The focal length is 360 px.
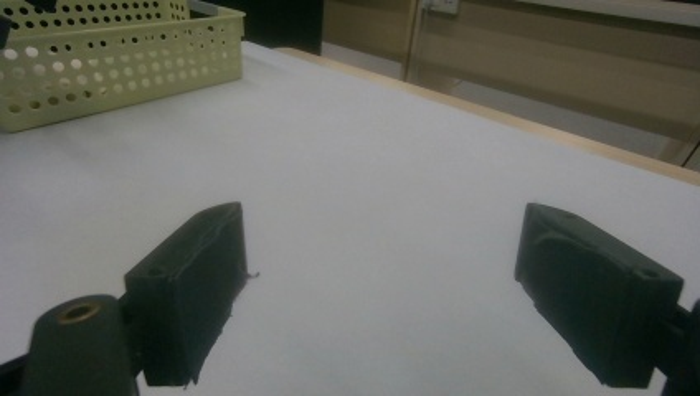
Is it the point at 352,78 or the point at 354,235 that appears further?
the point at 352,78

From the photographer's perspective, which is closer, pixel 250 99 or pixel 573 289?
pixel 573 289

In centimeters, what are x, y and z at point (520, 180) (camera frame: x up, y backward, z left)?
(1.6, -32.7, -15.6)

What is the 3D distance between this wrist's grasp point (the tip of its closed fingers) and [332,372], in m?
0.10

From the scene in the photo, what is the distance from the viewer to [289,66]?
55.8 cm

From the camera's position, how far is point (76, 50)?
344 mm

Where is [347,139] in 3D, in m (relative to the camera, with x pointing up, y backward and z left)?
(0.060, -0.369, 0.002)

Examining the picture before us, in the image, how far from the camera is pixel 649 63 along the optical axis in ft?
4.14

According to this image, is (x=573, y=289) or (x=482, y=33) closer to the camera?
(x=573, y=289)

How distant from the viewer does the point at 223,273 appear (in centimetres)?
7.9

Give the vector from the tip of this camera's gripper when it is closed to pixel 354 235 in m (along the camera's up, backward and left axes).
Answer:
(-0.019, -0.138, 0.006)

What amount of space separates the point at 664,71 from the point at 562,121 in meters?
0.36

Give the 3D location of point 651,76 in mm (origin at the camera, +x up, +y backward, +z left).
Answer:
(437, -1280, -1083)

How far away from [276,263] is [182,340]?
0.531ft

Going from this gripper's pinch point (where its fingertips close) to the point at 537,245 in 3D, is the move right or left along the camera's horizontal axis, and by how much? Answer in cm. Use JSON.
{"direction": "right", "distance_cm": 3.5}

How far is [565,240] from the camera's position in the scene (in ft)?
0.25

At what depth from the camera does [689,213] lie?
0.983 ft

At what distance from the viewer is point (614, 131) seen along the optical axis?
1.43 meters

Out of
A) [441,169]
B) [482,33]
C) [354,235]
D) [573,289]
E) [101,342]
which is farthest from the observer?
[482,33]

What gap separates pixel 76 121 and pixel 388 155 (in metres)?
0.32

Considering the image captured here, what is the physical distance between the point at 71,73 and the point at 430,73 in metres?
1.67

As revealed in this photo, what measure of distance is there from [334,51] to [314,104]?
5.950 ft

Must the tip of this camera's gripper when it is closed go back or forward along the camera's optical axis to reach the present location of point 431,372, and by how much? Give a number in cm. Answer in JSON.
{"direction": "forward", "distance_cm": 6.0}

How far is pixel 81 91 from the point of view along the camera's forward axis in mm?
361

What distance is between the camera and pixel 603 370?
6.8 cm

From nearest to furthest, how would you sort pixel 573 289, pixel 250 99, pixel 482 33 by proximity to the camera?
1. pixel 573 289
2. pixel 250 99
3. pixel 482 33

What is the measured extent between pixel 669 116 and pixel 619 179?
134.9 cm
